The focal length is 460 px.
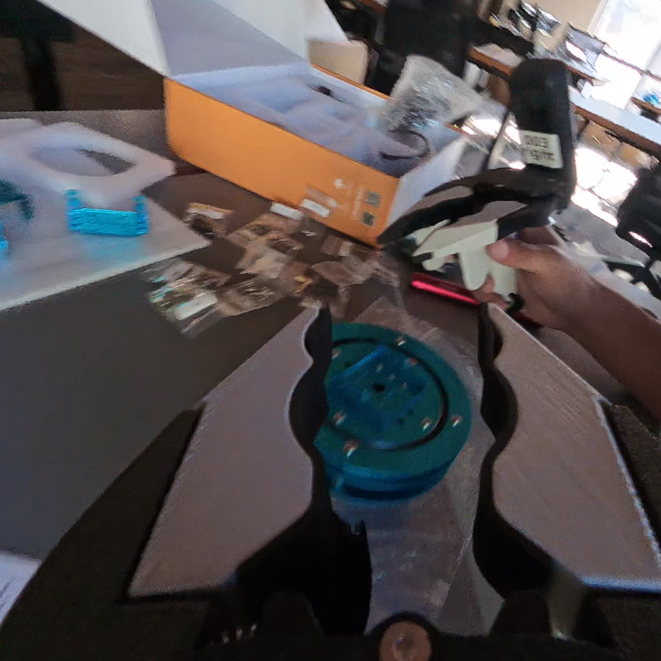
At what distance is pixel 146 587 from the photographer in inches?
2.57

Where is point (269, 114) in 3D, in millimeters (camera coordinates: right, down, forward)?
(-66, -265, 610)

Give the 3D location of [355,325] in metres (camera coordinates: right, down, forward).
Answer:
(0.021, -0.003, 0.317)

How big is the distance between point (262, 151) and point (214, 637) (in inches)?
21.71

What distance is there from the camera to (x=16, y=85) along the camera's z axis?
251.4 cm

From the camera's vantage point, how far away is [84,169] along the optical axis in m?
0.534

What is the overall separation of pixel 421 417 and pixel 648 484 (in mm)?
197

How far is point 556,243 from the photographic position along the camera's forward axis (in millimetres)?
379

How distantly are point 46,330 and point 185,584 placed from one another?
345mm

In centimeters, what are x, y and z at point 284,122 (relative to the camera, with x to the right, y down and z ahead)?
(-4.8, -25.7, 60.9)

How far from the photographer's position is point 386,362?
29.0cm

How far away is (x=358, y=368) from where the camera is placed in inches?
11.11

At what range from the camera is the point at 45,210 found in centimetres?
46.7

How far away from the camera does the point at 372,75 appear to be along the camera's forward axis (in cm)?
245.3

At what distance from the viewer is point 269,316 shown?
42.2 cm
